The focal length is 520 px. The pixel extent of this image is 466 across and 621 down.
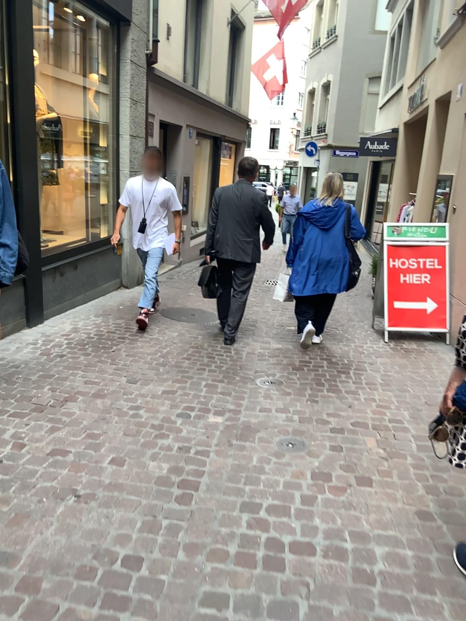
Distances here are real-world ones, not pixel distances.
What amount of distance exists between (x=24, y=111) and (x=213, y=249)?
1870 millimetres

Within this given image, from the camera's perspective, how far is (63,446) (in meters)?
2.65

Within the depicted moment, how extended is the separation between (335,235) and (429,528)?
2766mm

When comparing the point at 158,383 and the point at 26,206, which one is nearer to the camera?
the point at 26,206

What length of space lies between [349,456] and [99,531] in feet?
4.50

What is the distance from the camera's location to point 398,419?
10.7ft

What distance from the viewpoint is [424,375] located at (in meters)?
4.06

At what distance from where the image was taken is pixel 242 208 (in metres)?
4.52

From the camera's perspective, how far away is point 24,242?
3119 mm

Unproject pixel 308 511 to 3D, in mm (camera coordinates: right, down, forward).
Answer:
(334, 913, 2270)

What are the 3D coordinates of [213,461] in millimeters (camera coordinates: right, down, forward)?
(-95, 806, 2654)

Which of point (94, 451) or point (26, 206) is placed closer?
point (94, 451)

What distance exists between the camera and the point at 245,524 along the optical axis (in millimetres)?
2158

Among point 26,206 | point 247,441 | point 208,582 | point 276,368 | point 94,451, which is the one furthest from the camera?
point 276,368

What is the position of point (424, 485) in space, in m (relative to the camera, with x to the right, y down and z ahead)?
(0.95, 0.89, 2.55)

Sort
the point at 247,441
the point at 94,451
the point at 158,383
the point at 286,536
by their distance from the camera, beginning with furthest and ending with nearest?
the point at 158,383, the point at 247,441, the point at 94,451, the point at 286,536

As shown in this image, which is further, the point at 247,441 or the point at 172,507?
the point at 247,441

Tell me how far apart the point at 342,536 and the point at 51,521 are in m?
1.17

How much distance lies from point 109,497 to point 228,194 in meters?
2.95

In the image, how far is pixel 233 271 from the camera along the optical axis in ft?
15.3

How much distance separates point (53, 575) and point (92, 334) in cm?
290

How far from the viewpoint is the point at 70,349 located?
13.5ft

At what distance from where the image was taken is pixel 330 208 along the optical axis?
176 inches
